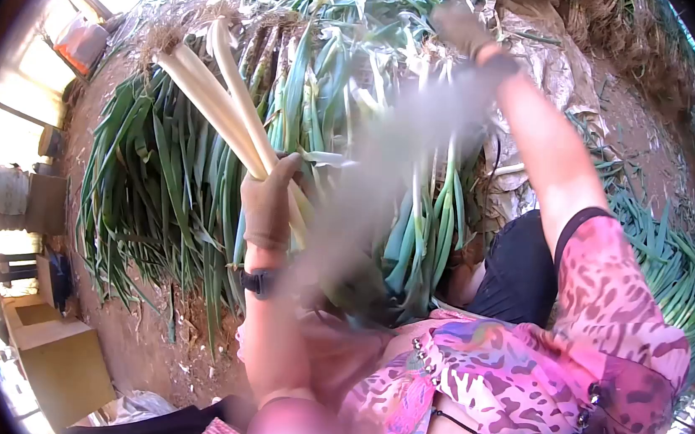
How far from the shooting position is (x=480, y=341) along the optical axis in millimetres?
234

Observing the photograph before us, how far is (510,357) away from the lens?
18.0 centimetres

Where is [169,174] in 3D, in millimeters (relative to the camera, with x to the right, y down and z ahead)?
(-405, -100, 478)

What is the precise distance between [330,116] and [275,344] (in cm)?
51.4

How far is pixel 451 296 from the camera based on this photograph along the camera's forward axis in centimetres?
78.1

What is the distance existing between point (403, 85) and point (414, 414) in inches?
27.61

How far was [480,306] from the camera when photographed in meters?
0.475

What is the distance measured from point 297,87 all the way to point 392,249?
38.3 cm

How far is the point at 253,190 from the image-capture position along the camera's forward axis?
29.6 cm

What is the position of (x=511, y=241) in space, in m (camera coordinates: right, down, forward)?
(0.329, 0.046, 0.441)

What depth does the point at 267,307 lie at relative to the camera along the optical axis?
282mm

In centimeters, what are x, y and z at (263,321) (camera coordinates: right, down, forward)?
(-10.1, 12.3, 27.8)

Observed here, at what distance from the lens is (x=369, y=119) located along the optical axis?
1.978 feet

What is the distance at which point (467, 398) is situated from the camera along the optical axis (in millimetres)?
166

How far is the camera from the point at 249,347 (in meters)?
0.278
